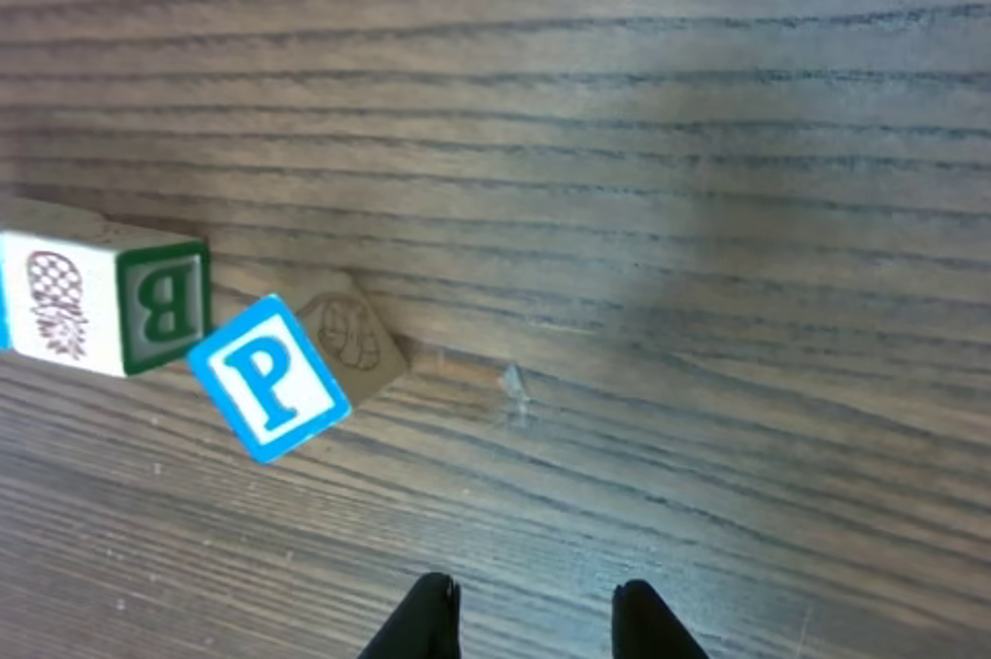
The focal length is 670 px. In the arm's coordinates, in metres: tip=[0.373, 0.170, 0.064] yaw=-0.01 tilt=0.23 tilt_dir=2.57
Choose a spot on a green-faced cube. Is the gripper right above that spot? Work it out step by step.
Green-faced cube: at (106, 281)
Going straight down, the gripper lands at: (615, 427)
Error right in the image ≈ -0.110 m
Error up in the image ≈ 0.036 m
Image right, in the arm's axes = (cos(yaw), sin(yaw)) = (cos(-0.01), sin(-0.01)) = (1.000, -0.010)
Image up, in the arm's axes = (-sin(yaw), cos(yaw)) = (0.010, 1.000)
Move = error right × image right + error up × image up = -0.110 × (1.000, -0.010) + 0.036 × (0.010, 1.000) = (-0.110, 0.037) m
New position = tip + move = (0.373, 0.170) + (-0.110, 0.037) = (0.263, 0.207) m
Distance to move = √((-0.110)² + 0.037²) = 0.116 m
Lined up (within 0.02 m)? 0.116 ≥ 0.02, so no
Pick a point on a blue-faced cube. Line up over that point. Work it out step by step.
Blue-faced cube: at (258, 363)
Going straight down, the gripper lands at: (615, 427)
Error right in the image ≈ -0.074 m
Error up in the image ≈ 0.019 m
Image right, in the arm's axes = (cos(yaw), sin(yaw)) = (cos(-0.01), sin(-0.01)) = (1.000, -0.010)
Image up, in the arm's axes = (-sin(yaw), cos(yaw)) = (0.010, 1.000)
Move = error right × image right + error up × image up = -0.074 × (1.000, -0.010) + 0.019 × (0.010, 1.000) = (-0.074, 0.020) m
New position = tip + move = (0.373, 0.170) + (-0.074, 0.020) = (0.299, 0.190) m
Distance to move = √((-0.074)² + 0.020²) = 0.077 m
Already lined up (within 0.02 m)? 0.077 ≥ 0.02, so no
